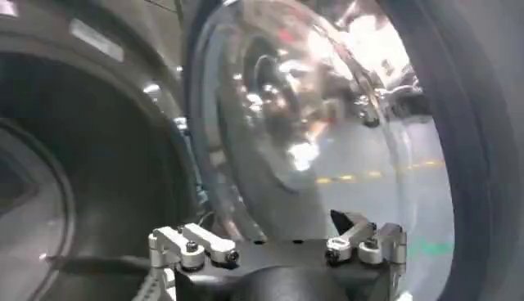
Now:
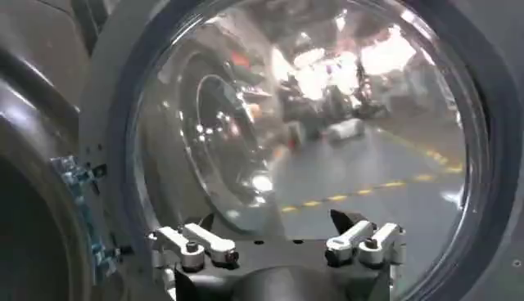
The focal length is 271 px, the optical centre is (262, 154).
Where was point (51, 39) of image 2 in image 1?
[162, 37]
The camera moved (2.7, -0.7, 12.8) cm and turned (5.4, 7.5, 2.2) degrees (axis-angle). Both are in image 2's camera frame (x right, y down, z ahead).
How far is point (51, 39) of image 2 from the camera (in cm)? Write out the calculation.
In image 1: (162, 37)
Lens distortion: small
Corrected for the turn = (162, 37) rotated by (-5.4, -7.5, -2.2) degrees = (120, 65)
Shift in x = 120 - 51 = 69 px
Pixels from centre = 120 - 262 = -142 px
Depth = (focal length · move right - pixels from centre · move ahead) / shift = (271 · 2.7 - (-142) · 12.8) / 69 = (731.7 - (-1817.6)) / 69 = 2549.3 / 69 = 36.9 cm
